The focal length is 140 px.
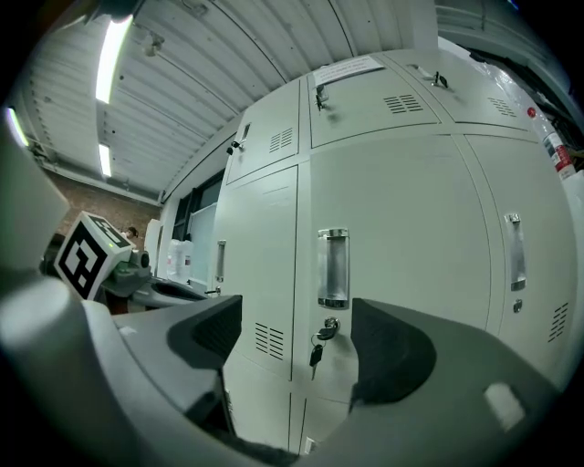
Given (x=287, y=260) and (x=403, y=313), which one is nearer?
(x=403, y=313)

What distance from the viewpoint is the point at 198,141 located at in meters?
1.739

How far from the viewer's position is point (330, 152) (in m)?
0.231

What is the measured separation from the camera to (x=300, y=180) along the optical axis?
25.2 cm

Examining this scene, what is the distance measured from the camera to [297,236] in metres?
0.228

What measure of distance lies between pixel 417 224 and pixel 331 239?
120 millimetres

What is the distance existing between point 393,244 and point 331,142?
213mm

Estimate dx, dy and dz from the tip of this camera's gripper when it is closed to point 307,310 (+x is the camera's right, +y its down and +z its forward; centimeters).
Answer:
(2.7, 6.9, 8.6)

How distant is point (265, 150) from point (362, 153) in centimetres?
24.7

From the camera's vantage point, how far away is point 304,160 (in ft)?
0.848

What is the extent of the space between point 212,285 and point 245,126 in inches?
22.71

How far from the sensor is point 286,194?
26.0 cm

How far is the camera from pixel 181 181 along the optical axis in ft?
7.906

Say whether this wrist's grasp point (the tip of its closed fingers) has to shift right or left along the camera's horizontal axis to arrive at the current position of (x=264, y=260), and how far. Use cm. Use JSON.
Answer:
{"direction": "left", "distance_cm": 4.9}

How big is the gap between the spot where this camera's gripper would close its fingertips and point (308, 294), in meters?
0.105

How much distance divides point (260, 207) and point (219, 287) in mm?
227

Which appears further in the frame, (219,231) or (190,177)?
(190,177)

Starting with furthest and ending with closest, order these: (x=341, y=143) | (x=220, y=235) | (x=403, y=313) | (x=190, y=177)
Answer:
(x=190, y=177) → (x=220, y=235) → (x=341, y=143) → (x=403, y=313)

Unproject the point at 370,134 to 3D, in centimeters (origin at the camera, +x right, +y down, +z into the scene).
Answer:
(13.6, -17.3, 19.7)

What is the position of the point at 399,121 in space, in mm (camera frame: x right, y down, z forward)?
(190, -198, 171)

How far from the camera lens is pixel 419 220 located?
0.465ft

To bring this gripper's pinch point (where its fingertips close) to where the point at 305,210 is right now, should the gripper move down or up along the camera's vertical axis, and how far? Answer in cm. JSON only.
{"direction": "up", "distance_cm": 8.9}

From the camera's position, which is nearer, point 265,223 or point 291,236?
point 291,236

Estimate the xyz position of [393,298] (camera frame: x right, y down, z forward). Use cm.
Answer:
(12.5, 8.5, 13.9)

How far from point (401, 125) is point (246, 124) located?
52.0cm

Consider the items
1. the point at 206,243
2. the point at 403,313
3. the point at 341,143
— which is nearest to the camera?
the point at 403,313

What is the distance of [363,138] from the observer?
203mm
